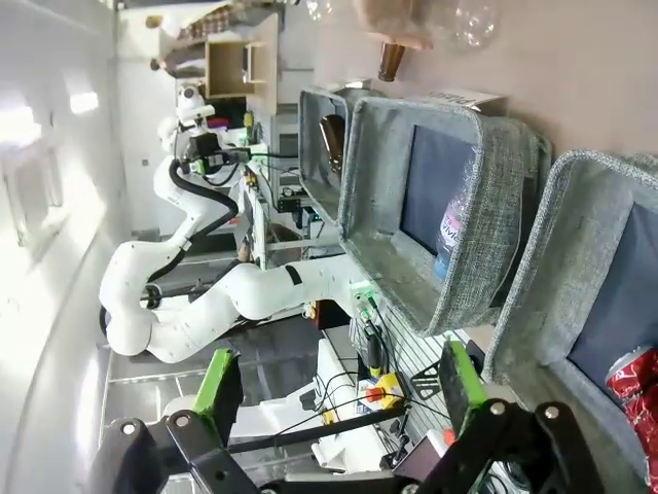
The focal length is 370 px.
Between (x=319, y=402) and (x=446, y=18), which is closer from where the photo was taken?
(x=446, y=18)

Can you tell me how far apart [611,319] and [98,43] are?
502.3cm

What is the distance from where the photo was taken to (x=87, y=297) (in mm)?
3238

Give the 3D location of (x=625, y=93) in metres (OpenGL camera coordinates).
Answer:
(0.240, 0.131, -0.212)

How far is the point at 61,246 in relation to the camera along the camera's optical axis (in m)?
2.79

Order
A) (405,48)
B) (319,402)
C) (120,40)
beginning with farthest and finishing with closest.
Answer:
(120,40)
(319,402)
(405,48)

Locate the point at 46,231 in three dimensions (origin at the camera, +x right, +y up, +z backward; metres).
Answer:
(-2.418, 0.200, -2.536)

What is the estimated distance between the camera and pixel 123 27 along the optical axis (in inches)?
147.66

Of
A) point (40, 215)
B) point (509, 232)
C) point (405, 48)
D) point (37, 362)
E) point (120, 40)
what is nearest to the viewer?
point (509, 232)

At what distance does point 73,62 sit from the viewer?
2.83 m

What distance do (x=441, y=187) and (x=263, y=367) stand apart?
12.684ft

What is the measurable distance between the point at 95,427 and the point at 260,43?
3672 mm

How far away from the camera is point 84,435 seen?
261.2 cm

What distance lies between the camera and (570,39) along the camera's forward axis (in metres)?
0.25

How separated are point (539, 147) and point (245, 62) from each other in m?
2.47

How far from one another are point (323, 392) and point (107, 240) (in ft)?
12.30

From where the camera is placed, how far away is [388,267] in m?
0.50

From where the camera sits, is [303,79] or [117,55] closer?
[303,79]

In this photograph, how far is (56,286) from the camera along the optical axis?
2.63 meters

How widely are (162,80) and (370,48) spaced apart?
183.20 inches

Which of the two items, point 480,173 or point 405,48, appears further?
point 405,48

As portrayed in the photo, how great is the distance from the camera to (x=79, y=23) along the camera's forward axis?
279.2 centimetres

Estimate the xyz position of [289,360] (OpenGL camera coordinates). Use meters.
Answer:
(-0.457, -1.209, -4.113)
